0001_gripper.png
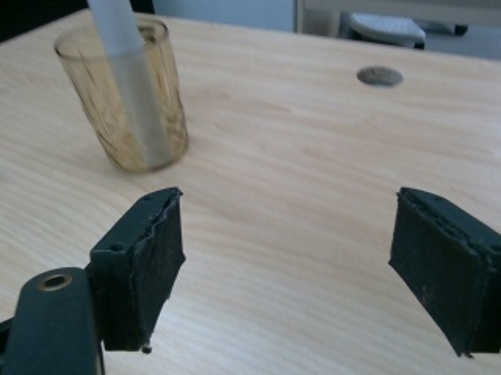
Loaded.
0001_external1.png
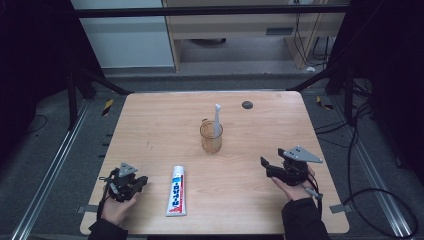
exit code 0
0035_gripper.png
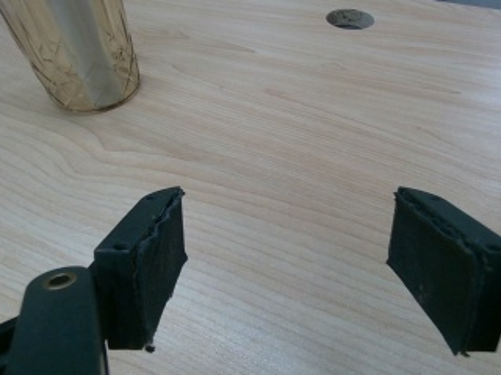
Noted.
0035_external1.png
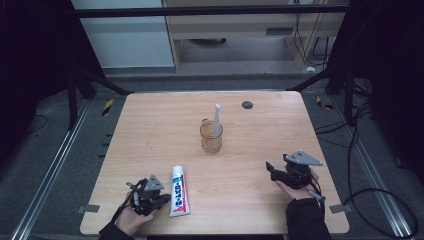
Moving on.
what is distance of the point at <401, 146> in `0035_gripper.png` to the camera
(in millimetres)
224 mm
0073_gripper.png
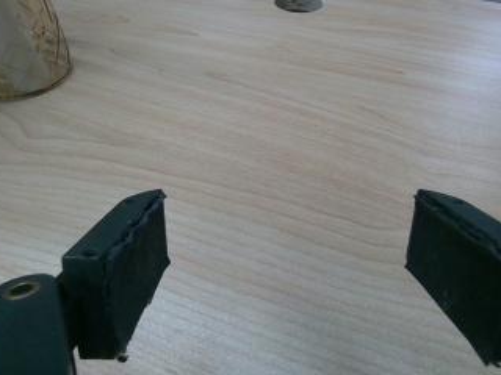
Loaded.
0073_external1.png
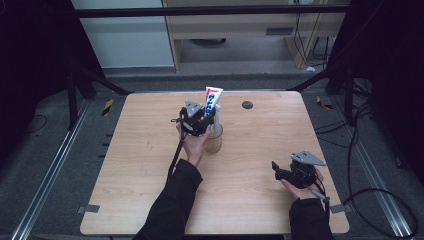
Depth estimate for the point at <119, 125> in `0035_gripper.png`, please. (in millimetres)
247 mm
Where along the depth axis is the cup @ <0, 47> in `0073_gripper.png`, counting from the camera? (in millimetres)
213 mm
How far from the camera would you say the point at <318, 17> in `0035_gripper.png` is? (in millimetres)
352 mm
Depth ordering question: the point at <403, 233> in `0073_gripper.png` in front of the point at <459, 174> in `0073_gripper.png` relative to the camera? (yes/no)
yes
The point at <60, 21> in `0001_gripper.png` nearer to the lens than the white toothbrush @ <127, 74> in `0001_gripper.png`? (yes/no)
no
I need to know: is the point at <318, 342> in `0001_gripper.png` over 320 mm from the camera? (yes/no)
no
